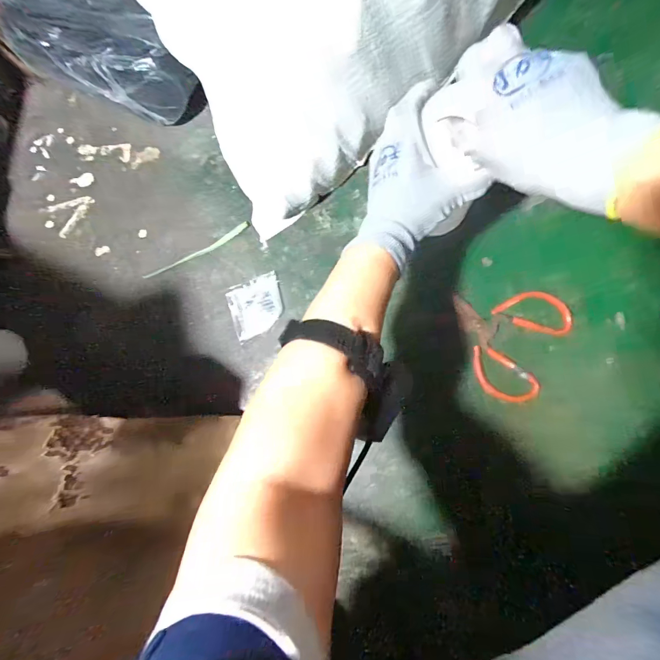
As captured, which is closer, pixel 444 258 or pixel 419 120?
pixel 419 120

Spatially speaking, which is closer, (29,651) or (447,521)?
(29,651)

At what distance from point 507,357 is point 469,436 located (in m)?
0.119

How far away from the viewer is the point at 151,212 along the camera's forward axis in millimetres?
567

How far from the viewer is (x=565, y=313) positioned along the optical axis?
0.494m

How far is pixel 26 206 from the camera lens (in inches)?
23.14

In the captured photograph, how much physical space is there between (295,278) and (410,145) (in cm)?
26.4

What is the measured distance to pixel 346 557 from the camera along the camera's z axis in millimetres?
515

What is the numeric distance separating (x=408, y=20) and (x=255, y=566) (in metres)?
0.483

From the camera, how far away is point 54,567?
0.282 m

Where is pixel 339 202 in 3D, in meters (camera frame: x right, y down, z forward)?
(0.014, -0.185, 0.548)

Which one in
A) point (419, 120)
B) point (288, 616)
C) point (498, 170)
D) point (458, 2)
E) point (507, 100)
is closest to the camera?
point (288, 616)

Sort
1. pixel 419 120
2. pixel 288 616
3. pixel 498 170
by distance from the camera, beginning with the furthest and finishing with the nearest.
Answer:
pixel 419 120 > pixel 498 170 > pixel 288 616

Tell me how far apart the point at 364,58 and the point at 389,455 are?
47.4 centimetres

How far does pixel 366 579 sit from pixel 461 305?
388 mm

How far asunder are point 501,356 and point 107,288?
56.9 cm

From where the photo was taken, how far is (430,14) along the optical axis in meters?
0.390

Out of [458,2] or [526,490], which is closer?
[458,2]

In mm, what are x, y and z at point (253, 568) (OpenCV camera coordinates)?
(-34, 105, 167)

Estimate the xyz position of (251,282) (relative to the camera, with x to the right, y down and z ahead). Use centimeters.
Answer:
(-11.5, -6.8, 54.8)

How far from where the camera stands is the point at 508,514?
48.6cm

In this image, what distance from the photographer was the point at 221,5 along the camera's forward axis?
0.428 m

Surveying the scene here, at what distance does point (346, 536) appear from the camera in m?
0.514
